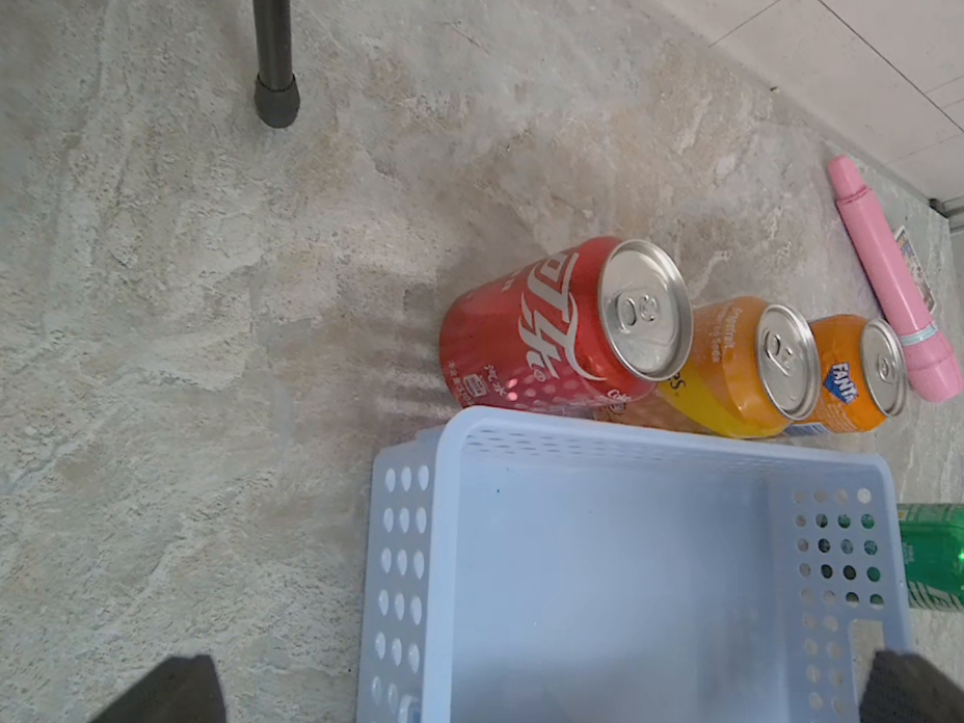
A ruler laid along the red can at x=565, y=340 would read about 11.5 centimeters.
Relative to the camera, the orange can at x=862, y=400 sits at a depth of 37.9 centimeters.
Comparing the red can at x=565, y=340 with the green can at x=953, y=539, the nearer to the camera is the red can.
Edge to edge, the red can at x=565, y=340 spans 6.0 centimeters.
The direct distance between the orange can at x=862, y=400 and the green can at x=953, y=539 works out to 13.3 centimeters.
